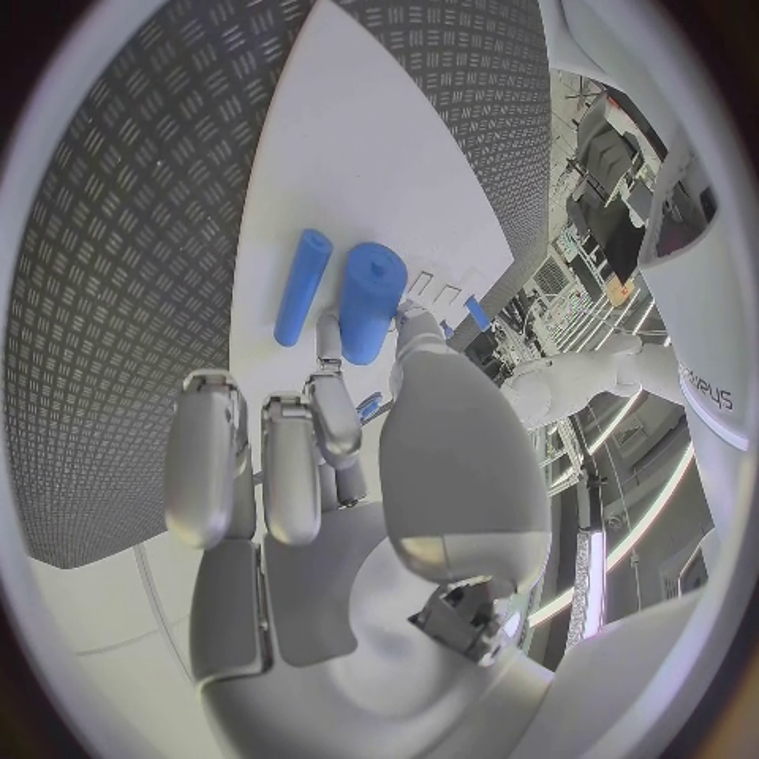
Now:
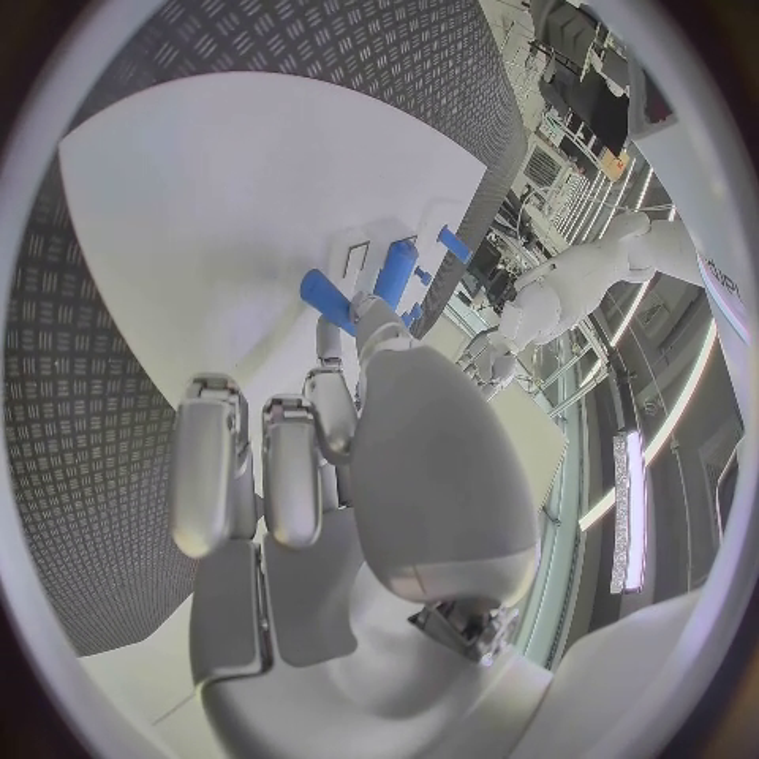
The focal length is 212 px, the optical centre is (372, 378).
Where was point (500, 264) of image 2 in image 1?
[496, 353]
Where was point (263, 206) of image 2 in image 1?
[390, 197]
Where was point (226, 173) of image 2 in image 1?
[387, 153]
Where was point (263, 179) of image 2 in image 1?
[400, 178]
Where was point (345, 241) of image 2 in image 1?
[419, 263]
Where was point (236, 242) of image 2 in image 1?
[363, 208]
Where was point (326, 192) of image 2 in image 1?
[424, 218]
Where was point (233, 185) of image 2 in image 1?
[385, 166]
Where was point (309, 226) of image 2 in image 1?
[403, 236]
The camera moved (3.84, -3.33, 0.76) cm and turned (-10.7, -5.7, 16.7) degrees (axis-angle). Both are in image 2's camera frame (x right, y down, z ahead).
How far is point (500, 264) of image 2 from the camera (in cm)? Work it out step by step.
Same point in image 1: (496, 353)
Lens distortion: too large to triangulate
Depth ≈ 134.4 cm
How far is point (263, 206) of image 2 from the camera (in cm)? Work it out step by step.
Same point in image 1: (390, 197)
Lens distortion: too large to triangulate
Depth ≈ 6.9 cm
